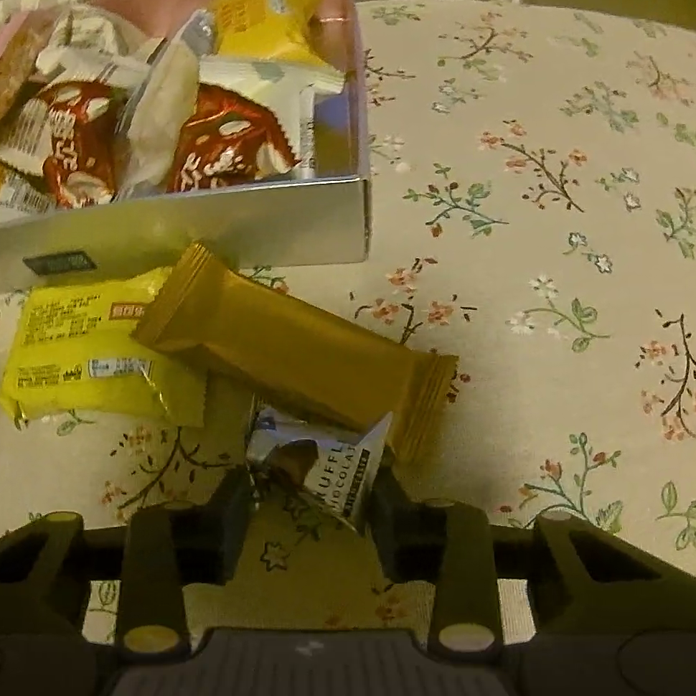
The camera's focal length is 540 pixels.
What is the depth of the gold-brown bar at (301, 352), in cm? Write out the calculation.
Actual size ≈ 10.1 cm
Edges: (160, 290), (439, 413)
Size in the image = √((439 − 160)² + (413 − 290)²) = 305 px
Depth = focal length × actual size ÷ size in the image = 540 × 10.1 ÷ 305 = 17.9 cm
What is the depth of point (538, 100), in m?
0.24
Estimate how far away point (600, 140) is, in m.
0.22
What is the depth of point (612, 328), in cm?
18.0
